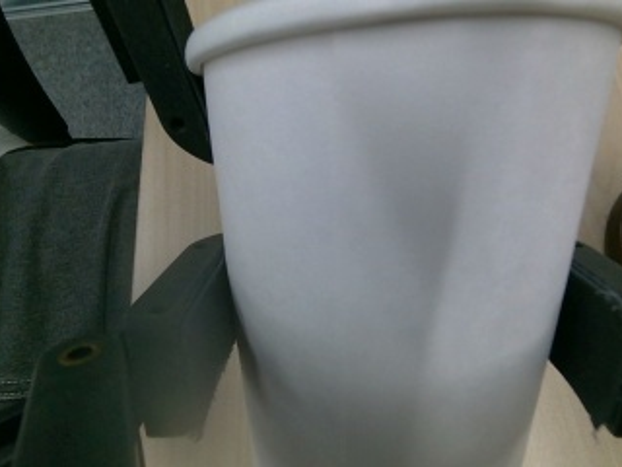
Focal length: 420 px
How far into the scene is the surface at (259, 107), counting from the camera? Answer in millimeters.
56 mm
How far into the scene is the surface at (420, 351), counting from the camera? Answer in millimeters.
61 mm
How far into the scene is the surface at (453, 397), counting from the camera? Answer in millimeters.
65 mm
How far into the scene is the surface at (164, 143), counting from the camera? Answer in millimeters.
235 mm
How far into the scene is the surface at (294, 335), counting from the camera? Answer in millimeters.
67 mm
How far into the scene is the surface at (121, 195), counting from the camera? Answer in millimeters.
294 mm
